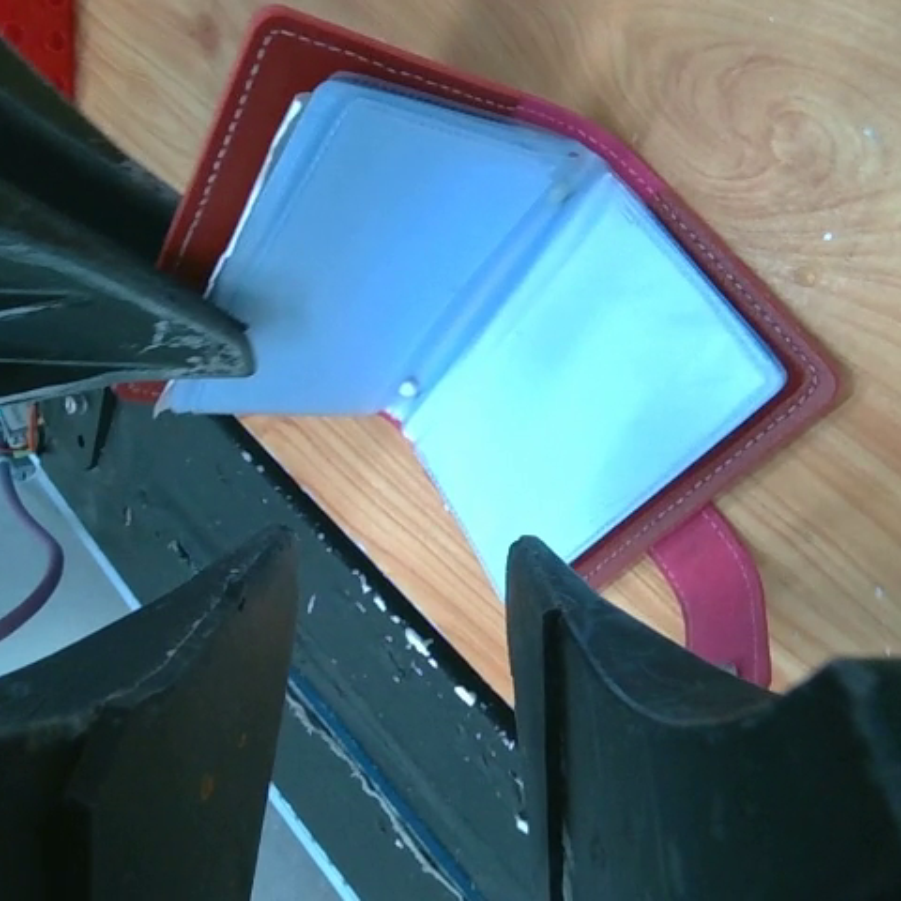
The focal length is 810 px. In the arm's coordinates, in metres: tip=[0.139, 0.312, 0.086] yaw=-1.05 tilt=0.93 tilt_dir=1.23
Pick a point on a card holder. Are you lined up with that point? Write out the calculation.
Card holder: at (580, 357)
Spot straight below the gripper: (576, 477)
Gap right in the picture ≈ 0.000 m
Gap up in the picture ≈ 0.029 m
Picture right, in the arm's axes = (cos(yaw), sin(yaw)) = (cos(-1.05), sin(-1.05)) = (0.498, -0.867)
Picture up, in the arm's axes = (-sin(yaw), cos(yaw)) = (0.867, 0.498)
Move = gap right × picture right + gap up × picture up = 0.000 × (0.498, -0.867) + 0.029 × (0.867, 0.498) = (0.025, 0.014) m
Goal = tip + move = (0.139, 0.312) + (0.025, 0.014) = (0.164, 0.326) m
Length of the move = √(0.025² + 0.014²) = 0.029 m
Lined up (within 0.02 m)? 0.029 ≥ 0.02, so no
